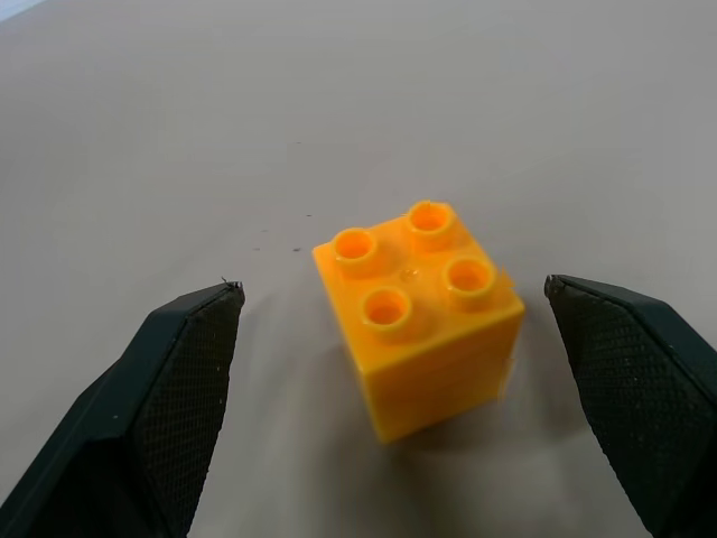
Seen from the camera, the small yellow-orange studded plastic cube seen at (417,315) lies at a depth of 8 cm.
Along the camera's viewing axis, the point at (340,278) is 9 cm out.
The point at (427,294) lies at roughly 8 cm from the camera.
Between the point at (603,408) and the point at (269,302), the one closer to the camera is the point at (603,408).
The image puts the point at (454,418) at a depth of 10 cm.
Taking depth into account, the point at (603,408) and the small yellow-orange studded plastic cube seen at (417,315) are 4 cm apart.
